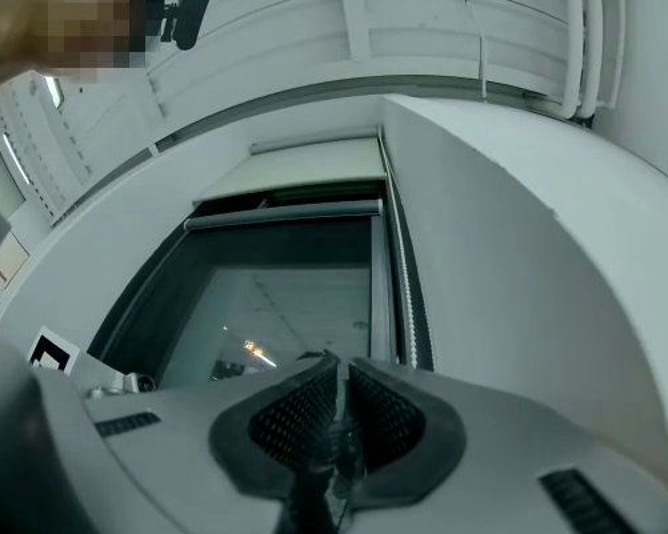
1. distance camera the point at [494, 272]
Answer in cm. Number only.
11.2
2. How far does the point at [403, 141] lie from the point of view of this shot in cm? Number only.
40.2
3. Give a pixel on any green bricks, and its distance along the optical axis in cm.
not in frame
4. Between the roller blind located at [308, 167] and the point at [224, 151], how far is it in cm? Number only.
49.6
